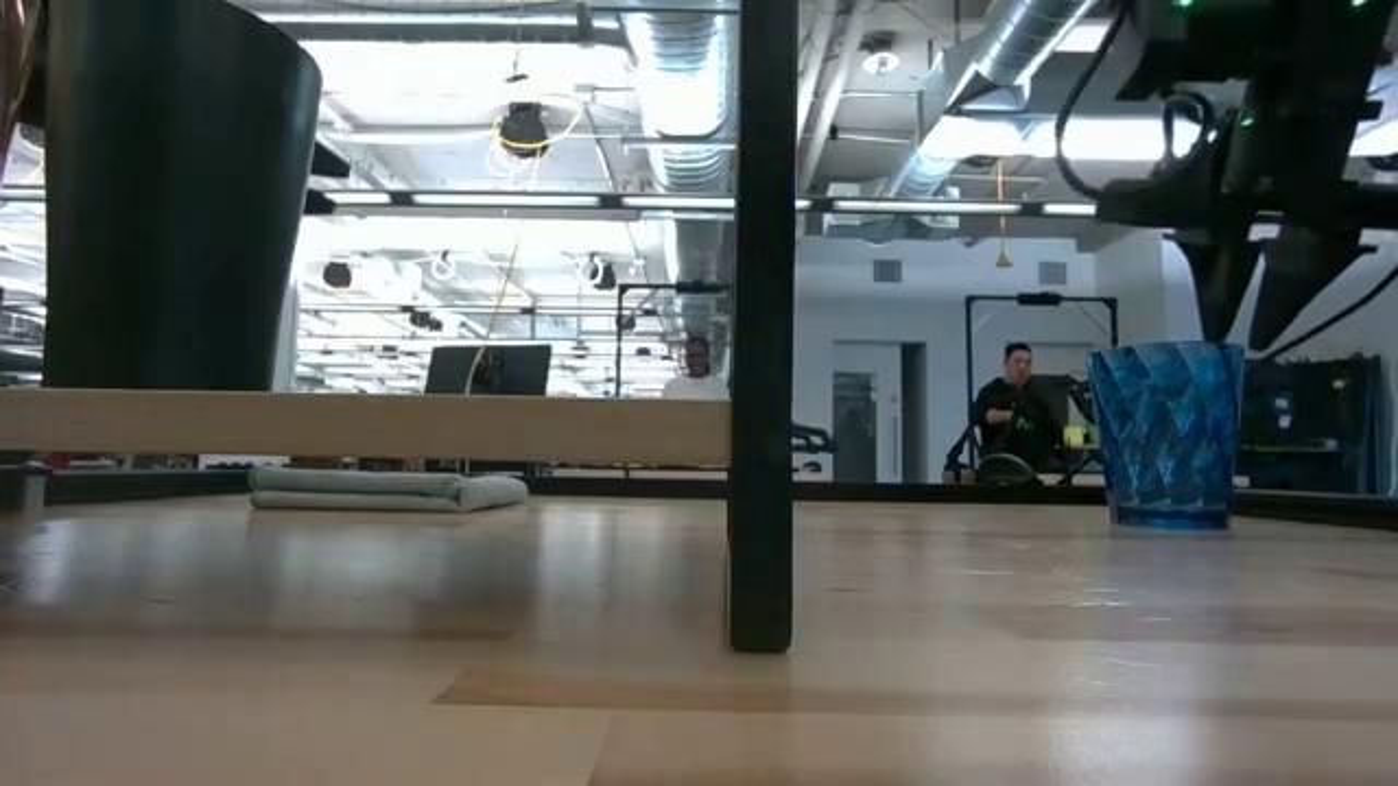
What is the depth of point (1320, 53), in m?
0.385
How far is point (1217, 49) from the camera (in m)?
0.394
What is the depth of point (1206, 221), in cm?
40.8
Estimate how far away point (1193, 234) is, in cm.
43.1
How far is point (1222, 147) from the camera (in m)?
0.444
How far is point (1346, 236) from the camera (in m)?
0.423
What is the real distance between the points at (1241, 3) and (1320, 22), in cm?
4.3
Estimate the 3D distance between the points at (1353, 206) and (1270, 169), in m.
0.069
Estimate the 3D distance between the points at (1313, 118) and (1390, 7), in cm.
6.4
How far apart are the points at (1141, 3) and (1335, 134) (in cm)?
12.8
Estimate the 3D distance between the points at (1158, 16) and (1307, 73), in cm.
8.7
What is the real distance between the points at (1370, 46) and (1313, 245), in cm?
10.8
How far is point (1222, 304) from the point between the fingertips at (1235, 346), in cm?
4.2
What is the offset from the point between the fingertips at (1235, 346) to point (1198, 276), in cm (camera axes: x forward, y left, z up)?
-0.6, 2.8, 4.4
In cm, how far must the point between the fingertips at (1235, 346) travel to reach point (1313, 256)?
6.5
